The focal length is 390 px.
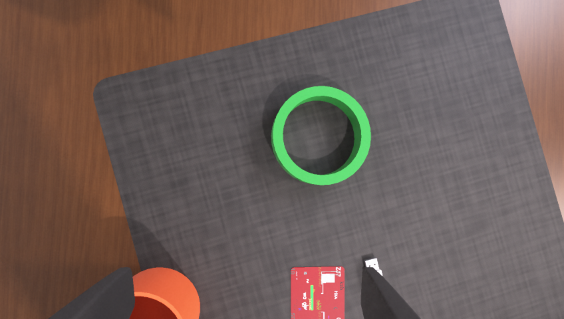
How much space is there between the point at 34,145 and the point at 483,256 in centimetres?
46.0

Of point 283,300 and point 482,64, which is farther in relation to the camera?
point 482,64

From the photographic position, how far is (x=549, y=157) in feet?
1.370

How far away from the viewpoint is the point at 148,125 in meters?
0.379

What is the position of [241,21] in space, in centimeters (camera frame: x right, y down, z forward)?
(-4.1, -13.9, 39.2)

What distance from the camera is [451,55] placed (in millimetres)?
412

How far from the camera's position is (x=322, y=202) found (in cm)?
39.2

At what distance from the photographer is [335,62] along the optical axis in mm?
399

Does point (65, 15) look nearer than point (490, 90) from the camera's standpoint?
Yes

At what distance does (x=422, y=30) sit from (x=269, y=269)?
0.293 metres

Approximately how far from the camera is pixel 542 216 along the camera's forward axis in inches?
16.29

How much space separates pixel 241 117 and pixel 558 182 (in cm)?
34.5

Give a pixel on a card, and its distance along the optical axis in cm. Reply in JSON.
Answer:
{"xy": [317, 292], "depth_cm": 38.7}

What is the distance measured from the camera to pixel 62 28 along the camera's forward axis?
37.5 centimetres

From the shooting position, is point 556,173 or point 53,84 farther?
point 556,173

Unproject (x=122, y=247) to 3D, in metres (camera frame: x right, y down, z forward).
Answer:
(-0.152, 0.084, 0.372)

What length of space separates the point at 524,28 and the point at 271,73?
281 mm

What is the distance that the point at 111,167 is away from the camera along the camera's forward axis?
14.72 inches
